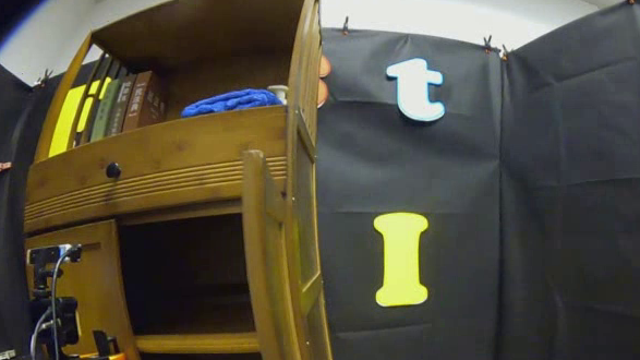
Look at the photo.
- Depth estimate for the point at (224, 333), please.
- ~54.3 centimeters.
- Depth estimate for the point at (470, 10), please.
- ~128.3 centimeters.
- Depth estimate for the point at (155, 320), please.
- ~65.5 centimeters.
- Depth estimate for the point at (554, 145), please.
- ~83.8 centimeters.
